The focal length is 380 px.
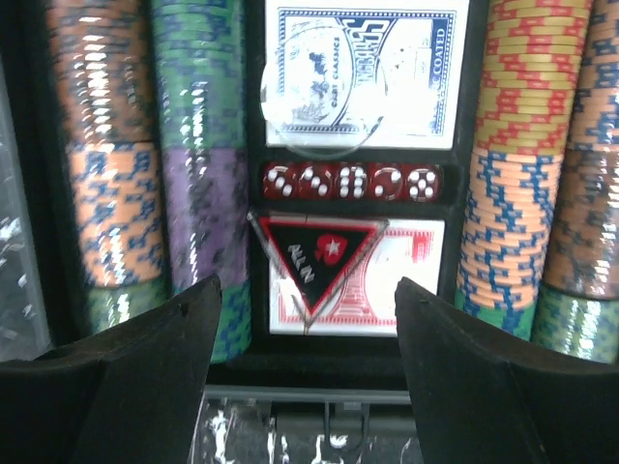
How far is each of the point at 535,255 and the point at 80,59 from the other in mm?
220

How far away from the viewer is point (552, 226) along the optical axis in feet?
0.628

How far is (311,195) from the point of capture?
0.195 meters

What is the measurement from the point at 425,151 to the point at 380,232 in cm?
4.6

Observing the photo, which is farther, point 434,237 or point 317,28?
point 434,237

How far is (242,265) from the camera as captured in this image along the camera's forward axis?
191 mm

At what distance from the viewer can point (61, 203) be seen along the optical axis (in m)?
0.187

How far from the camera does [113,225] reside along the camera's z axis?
17.6cm

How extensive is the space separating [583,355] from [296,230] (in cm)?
15.8

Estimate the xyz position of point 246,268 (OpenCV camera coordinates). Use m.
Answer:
(-0.033, 0.017, 0.194)

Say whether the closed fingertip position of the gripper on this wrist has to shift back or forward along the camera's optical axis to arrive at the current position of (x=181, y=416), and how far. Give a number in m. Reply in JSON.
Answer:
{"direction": "back", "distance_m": 0.045}

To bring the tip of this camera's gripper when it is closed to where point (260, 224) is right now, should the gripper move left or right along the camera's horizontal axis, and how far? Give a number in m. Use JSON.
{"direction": "left", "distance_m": 0.023}

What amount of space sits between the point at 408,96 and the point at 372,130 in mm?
22

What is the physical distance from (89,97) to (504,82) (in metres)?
0.180

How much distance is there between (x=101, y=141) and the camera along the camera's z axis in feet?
0.544

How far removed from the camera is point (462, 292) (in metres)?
0.197

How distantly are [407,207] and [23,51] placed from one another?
7.48 inches

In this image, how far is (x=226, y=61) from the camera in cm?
16.2

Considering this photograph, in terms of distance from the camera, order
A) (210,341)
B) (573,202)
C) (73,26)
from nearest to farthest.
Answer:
1. (210,341)
2. (73,26)
3. (573,202)

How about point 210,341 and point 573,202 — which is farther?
point 573,202

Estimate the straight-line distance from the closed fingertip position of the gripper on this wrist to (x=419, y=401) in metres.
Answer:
0.058

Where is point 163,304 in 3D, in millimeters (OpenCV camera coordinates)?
(-42, 20, 109)

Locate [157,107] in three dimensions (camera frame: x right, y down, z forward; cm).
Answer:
(-7.2, -6.0, 17.7)

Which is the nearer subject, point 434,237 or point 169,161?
point 169,161

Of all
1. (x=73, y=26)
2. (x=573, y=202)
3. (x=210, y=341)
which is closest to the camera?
(x=210, y=341)

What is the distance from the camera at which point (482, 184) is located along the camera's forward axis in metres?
0.179

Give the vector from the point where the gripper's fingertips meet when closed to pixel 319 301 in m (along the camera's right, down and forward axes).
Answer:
(0.007, 0.015, 0.052)
